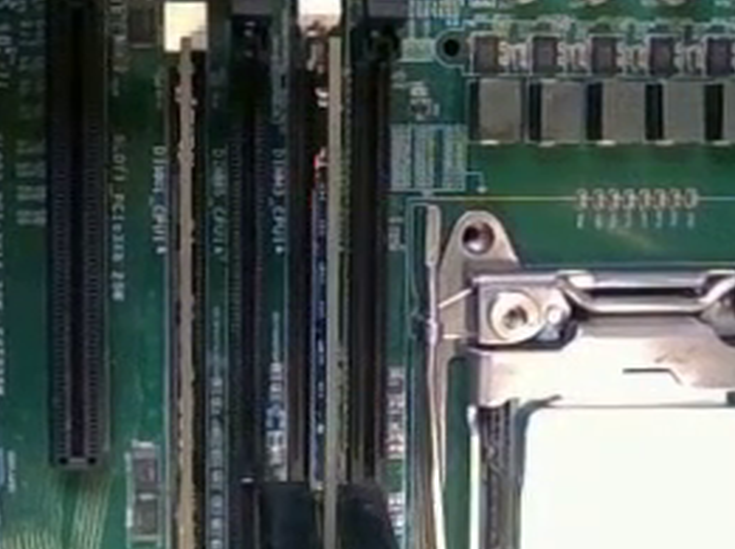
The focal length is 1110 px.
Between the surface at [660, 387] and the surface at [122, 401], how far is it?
9.1 cm
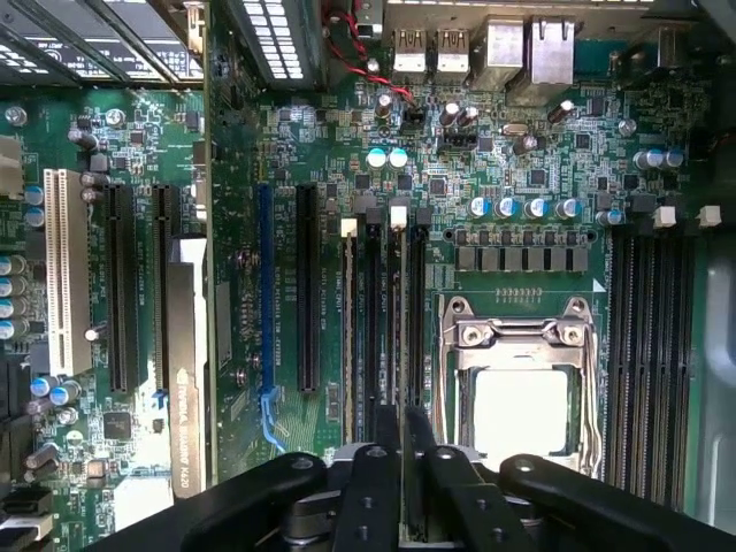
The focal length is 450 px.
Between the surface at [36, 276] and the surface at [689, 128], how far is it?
30.3 cm
